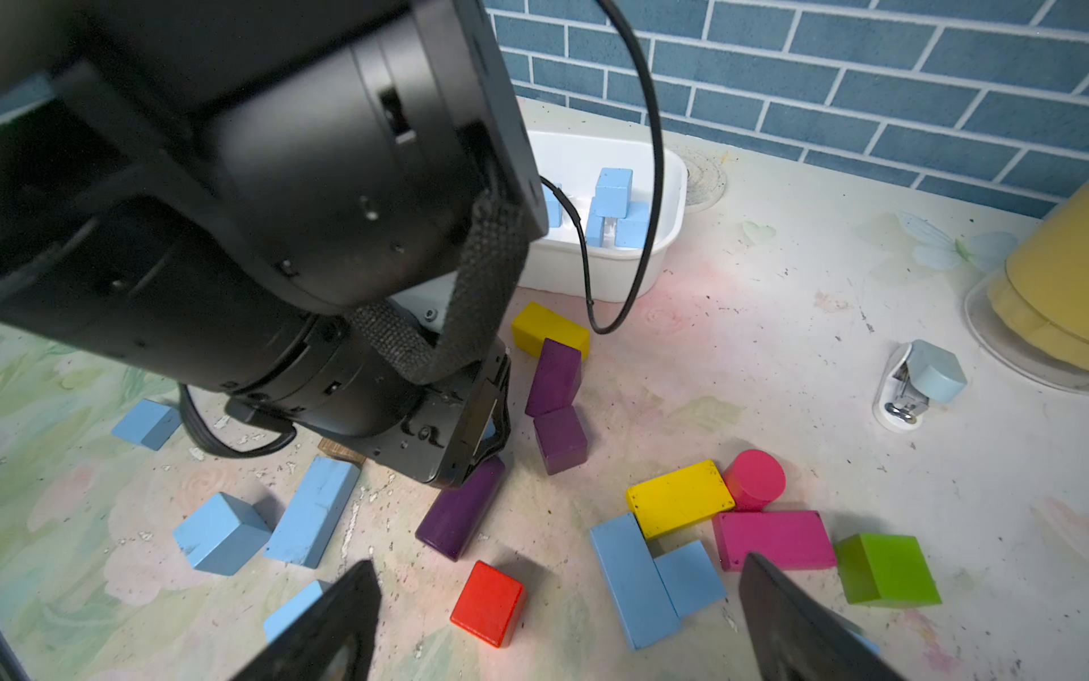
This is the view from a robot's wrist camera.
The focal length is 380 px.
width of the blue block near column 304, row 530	3.3 cm
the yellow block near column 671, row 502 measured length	6.0 cm
